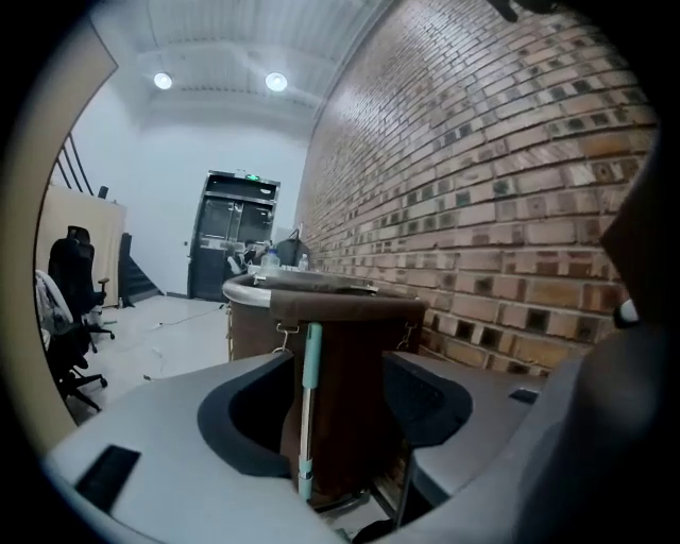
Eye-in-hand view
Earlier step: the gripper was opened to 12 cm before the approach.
Prompt: How far off is the bin at (356, 310) from whoever took this picture?
Response: 9.1 inches

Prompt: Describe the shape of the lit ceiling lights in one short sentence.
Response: The lit ceiling lights look round.

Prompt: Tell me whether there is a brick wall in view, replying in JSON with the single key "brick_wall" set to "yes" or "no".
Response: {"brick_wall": "yes"}

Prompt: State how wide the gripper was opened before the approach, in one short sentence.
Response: The gripper was opened to 12 cm.

Prompt: What's the distance to point (439, 175) from the camera position?
Response: 16.9 inches

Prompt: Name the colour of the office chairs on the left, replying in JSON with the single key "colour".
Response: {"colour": "black"}

Prompt: Need to know the nearer one: point (301, 401) or point (259, 371).
Response: point (259, 371)

